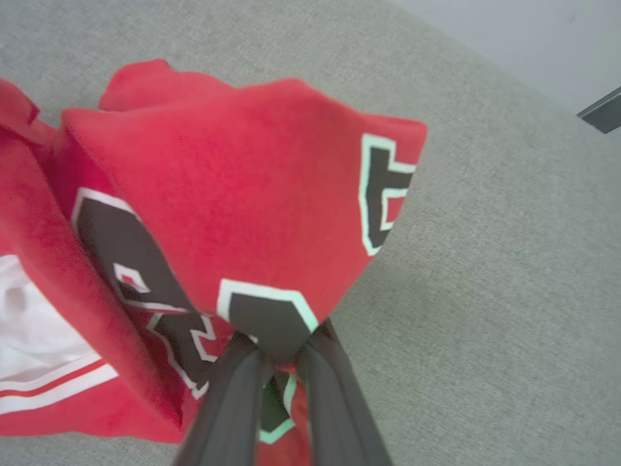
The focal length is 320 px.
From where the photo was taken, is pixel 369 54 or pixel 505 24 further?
pixel 505 24

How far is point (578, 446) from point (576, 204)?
0.515ft

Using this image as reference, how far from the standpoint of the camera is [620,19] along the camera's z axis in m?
0.33

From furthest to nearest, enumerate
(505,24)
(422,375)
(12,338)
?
1. (505,24)
2. (422,375)
3. (12,338)

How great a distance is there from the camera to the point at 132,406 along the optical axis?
13.8 cm

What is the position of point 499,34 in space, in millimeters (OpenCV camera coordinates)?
(232, -245, 405)

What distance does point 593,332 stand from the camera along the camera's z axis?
21.8 cm

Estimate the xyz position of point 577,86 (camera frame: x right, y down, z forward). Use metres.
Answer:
(0.335, -0.184, 0.416)

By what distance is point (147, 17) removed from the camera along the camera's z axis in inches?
7.85

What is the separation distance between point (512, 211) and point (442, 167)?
55mm

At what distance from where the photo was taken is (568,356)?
0.21 m

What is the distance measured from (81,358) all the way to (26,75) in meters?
0.17

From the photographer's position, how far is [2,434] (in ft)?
0.44

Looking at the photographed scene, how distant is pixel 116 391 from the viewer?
5.29 inches

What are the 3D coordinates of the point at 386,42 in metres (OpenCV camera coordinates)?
(0.055, -0.140, 0.237)

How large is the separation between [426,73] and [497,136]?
2.67 inches

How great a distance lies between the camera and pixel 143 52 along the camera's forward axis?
0.631 ft

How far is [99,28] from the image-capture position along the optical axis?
19.1 cm

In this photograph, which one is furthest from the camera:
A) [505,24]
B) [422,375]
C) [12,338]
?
[505,24]

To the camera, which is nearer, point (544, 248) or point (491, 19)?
point (544, 248)

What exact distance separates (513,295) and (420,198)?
0.08 meters

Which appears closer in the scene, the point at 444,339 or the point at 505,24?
the point at 444,339

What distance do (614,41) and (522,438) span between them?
42.0 centimetres
